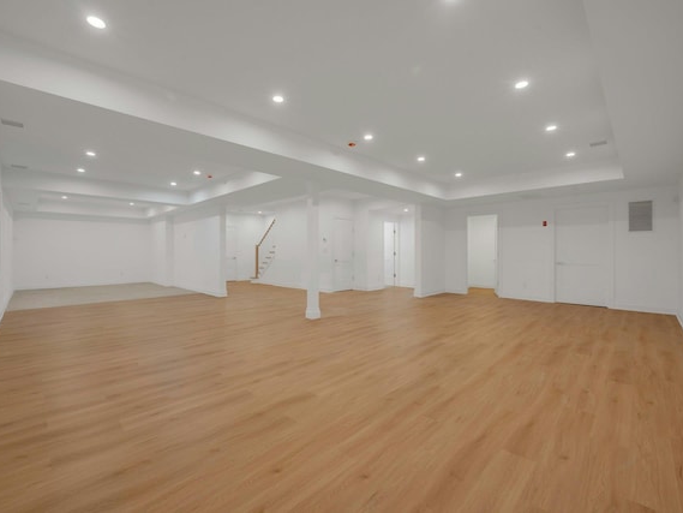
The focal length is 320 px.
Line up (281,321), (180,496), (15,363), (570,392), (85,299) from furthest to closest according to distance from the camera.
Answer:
(85,299) > (281,321) > (15,363) > (570,392) > (180,496)

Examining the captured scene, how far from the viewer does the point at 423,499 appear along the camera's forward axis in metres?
1.64

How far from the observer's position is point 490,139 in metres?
5.17

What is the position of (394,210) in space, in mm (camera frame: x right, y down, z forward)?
(1837, -1604, 11180)

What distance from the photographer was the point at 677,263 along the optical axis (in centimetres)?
673

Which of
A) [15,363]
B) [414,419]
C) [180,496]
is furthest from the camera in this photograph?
[15,363]

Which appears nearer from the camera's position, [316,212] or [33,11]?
[33,11]

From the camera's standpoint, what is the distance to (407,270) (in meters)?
11.9

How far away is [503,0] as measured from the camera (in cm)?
235

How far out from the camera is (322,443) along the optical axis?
2.10 meters

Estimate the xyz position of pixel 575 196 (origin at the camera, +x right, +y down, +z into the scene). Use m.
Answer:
(5.72, -1.47, 7.96)

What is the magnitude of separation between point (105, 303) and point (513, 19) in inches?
385

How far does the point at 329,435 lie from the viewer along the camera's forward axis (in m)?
2.20

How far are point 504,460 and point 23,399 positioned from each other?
3872mm

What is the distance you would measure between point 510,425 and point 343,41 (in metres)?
3.39

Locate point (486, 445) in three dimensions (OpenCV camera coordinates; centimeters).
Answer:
(96, 125, 213)

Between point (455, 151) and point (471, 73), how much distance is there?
2583 mm

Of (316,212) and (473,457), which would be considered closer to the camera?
(473,457)

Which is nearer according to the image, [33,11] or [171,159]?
[33,11]

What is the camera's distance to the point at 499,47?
288 cm

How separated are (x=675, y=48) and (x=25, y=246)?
16042mm

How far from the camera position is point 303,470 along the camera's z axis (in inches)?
71.9

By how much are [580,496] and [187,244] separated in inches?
455
